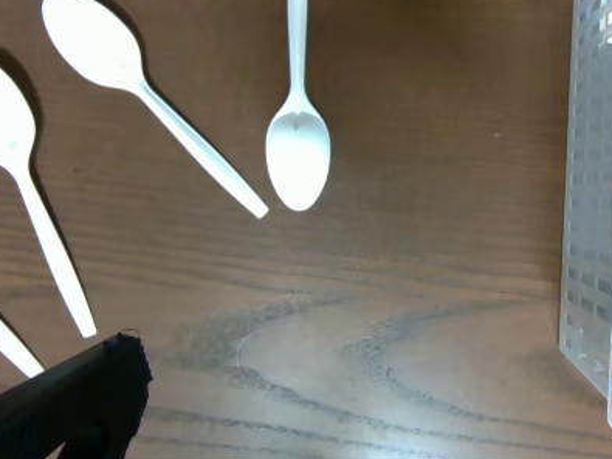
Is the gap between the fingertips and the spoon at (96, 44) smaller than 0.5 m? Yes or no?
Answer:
yes
